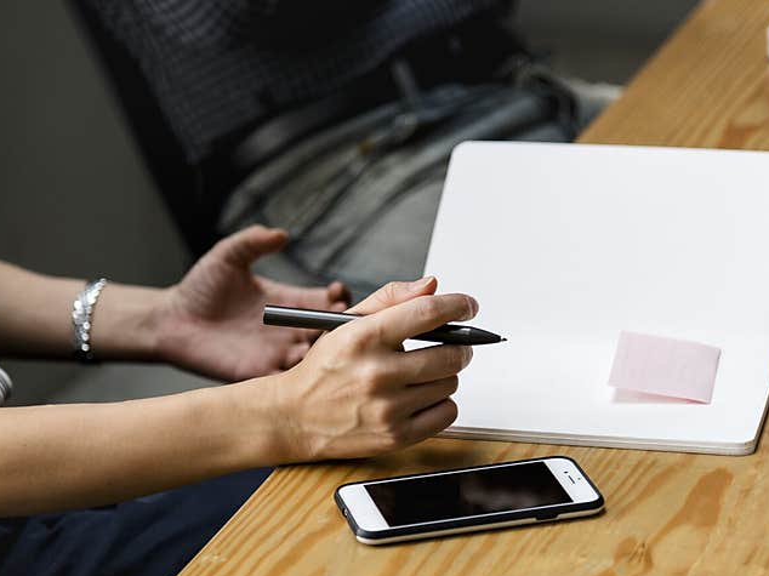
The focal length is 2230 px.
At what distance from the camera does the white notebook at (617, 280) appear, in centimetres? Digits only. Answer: 125.5
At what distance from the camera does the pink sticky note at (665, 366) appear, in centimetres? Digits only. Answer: 120.0
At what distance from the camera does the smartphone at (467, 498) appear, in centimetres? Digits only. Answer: 112.8
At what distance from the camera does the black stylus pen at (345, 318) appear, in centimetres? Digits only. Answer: 117.9
